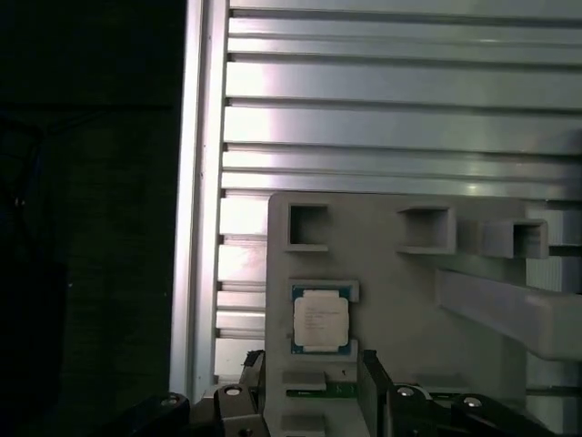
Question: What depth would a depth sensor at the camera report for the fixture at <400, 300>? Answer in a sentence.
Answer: That's 299 millimetres.

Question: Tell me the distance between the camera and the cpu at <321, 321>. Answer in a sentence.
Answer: It's roughly 284 millimetres from the lens.

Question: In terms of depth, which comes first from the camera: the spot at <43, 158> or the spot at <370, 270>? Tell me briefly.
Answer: The spot at <370, 270>, it seems.

